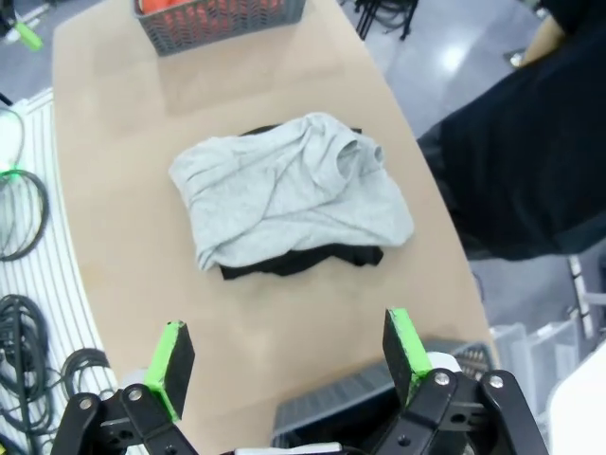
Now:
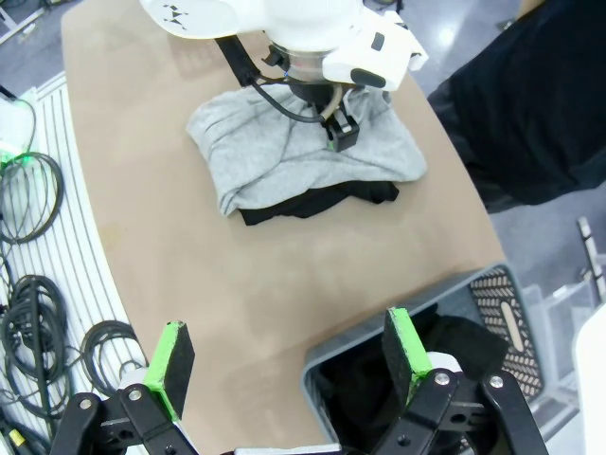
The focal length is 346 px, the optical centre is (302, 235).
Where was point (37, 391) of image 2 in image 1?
[18, 407]
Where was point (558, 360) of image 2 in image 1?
[537, 396]
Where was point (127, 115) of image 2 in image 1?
[111, 149]
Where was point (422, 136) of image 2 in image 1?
[414, 193]
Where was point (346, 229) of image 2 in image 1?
[325, 290]
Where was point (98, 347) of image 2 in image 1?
[78, 372]
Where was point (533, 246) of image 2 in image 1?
[521, 283]
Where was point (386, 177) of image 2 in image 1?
[371, 242]
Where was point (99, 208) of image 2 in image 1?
[80, 245]
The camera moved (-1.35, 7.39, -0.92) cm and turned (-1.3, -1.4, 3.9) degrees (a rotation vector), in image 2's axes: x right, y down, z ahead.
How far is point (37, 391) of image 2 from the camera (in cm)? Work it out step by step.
Same point in image 1: (18, 407)
Lens distortion: too large to triangulate
Depth ~ 56.5 cm
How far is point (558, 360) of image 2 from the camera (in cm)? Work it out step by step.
Same point in image 1: (537, 396)
Lens distortion: too large to triangulate
Depth ~ 135.8 cm
